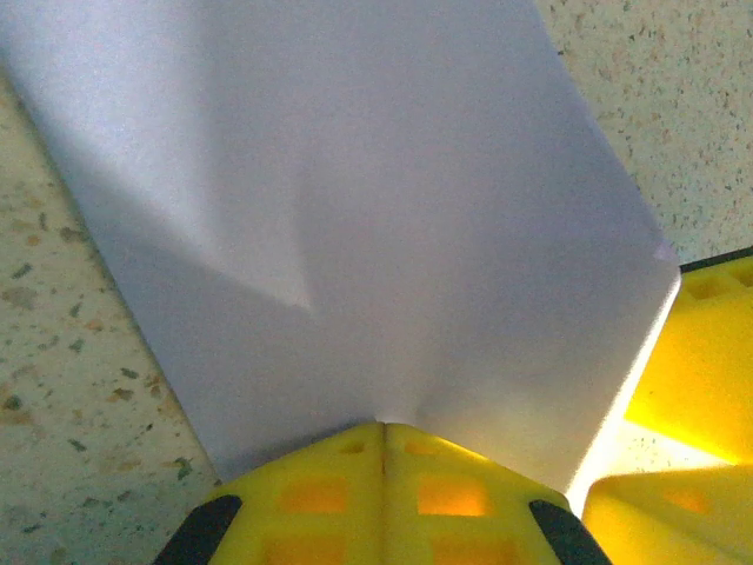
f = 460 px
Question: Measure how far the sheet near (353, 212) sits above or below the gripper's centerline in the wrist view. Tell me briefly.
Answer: About 4.6 cm up.

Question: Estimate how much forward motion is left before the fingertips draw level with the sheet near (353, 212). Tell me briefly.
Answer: The sheet near (353, 212) is 1.3 cm ahead.

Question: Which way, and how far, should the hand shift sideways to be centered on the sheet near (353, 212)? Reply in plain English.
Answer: 0.6 cm to the left to line up with the sheet near (353, 212).

